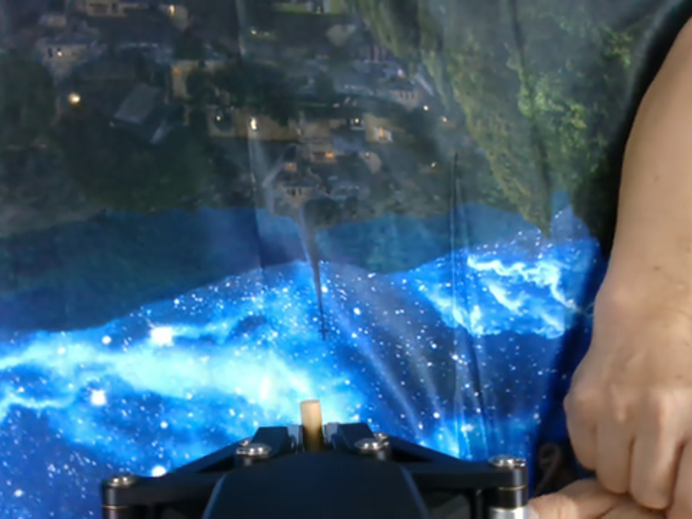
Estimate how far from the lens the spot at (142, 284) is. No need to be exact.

about 39 cm

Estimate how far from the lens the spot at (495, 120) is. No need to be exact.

about 50 cm

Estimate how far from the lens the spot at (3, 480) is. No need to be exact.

about 35 cm

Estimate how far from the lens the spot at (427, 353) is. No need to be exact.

about 44 cm

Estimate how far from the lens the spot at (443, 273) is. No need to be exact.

about 46 cm

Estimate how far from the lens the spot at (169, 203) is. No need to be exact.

about 41 cm

